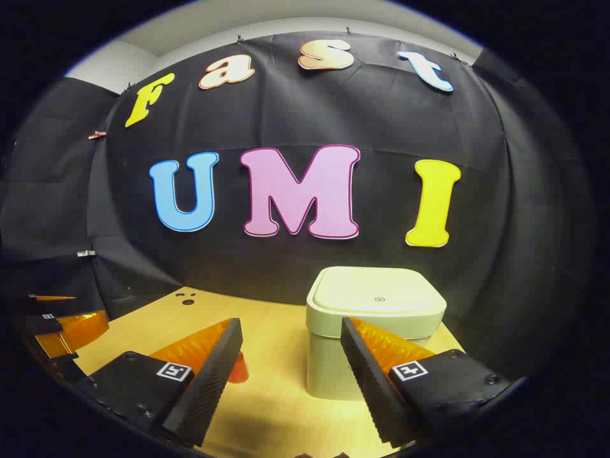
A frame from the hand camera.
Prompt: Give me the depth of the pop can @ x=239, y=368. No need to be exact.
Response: It's 316mm away.

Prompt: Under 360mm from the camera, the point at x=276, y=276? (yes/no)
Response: No.

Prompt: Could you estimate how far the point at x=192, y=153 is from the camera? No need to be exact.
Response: 564mm or so.

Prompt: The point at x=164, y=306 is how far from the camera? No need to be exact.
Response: I'd say 632mm.

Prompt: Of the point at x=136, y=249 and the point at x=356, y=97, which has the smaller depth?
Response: The point at x=356, y=97 is the nearer one.

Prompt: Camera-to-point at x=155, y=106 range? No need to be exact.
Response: Around 509mm.

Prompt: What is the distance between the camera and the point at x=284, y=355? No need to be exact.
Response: Somewhere near 449mm.

